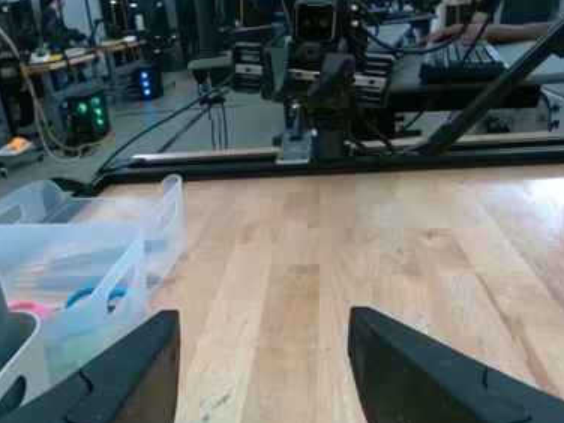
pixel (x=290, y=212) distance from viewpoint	0.627 m
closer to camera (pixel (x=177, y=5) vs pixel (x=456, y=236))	Pixel (x=456, y=236)
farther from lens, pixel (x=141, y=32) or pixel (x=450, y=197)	Pixel (x=141, y=32)
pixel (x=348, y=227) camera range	0.573 m
